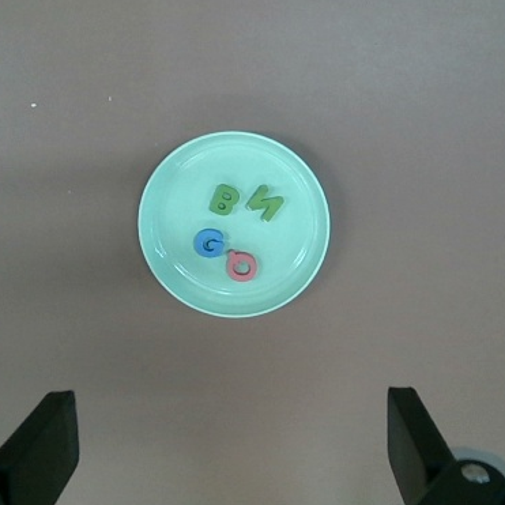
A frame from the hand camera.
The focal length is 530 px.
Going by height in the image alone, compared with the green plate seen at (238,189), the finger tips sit lower.
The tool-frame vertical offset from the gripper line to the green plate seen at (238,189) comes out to 3.1 centimetres up.
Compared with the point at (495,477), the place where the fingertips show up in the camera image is higher.
